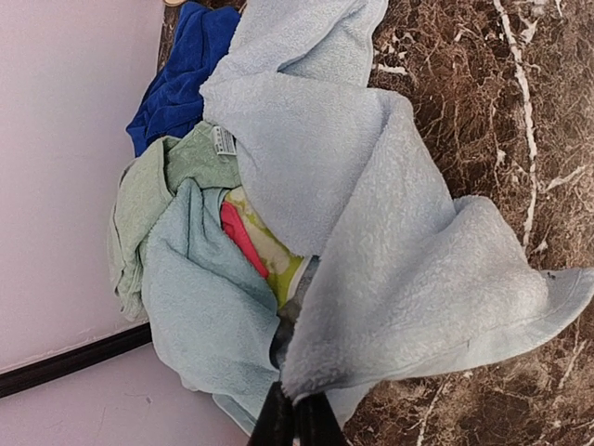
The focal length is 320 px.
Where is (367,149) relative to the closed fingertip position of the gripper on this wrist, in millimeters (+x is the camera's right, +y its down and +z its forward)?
(55, -109, 132)

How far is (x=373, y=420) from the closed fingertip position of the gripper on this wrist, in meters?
0.268

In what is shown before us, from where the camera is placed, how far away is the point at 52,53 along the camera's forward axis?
0.334 metres

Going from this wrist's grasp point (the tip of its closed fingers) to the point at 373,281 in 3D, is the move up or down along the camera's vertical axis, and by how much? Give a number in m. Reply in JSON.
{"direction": "up", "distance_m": 0.027}

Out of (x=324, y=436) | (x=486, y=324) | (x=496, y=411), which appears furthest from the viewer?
(x=496, y=411)

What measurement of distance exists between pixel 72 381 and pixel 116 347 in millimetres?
114

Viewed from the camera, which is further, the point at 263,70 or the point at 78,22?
the point at 78,22

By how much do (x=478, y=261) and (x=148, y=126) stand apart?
0.414 metres

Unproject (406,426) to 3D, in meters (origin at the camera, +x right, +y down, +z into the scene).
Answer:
(0.119, 0.206, 0.266)

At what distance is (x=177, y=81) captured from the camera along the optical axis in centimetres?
35.1

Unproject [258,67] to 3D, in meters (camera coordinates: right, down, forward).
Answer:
(-0.028, -0.145, 0.271)

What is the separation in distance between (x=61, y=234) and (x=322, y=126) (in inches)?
17.41

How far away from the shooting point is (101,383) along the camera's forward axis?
440mm

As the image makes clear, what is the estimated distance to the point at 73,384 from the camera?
419mm

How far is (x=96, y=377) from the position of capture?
17.69 inches

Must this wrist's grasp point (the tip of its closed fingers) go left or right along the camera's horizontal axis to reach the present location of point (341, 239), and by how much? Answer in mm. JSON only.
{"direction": "right", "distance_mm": 23}

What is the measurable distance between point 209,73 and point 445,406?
0.416m

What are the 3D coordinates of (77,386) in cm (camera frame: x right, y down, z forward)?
(-36.6, 28.1, 41.6)

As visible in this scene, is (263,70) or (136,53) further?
(136,53)

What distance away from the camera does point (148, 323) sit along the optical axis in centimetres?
59.1

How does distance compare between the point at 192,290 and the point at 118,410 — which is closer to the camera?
the point at 192,290

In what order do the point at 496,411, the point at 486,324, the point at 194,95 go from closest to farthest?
1. the point at 486,324
2. the point at 496,411
3. the point at 194,95

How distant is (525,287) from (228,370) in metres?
0.266

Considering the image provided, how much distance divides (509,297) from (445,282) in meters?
0.036

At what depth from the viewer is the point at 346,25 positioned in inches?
9.01

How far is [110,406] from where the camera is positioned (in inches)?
15.67

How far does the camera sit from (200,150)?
0.976 feet
